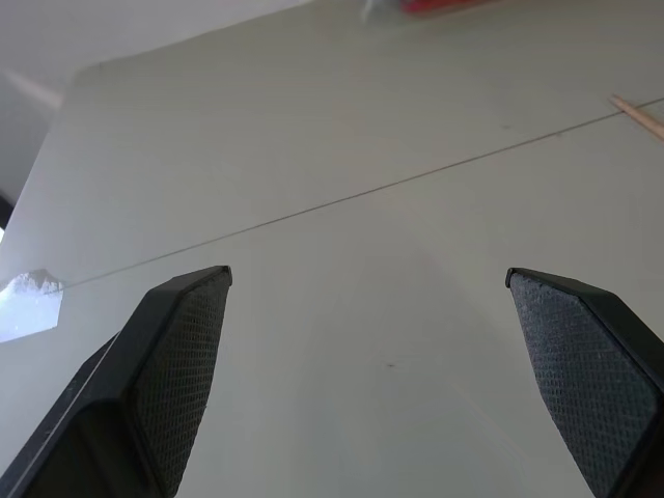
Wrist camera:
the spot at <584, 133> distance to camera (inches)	11.1
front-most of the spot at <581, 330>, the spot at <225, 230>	spot at <581, 330>
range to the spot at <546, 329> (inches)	3.4
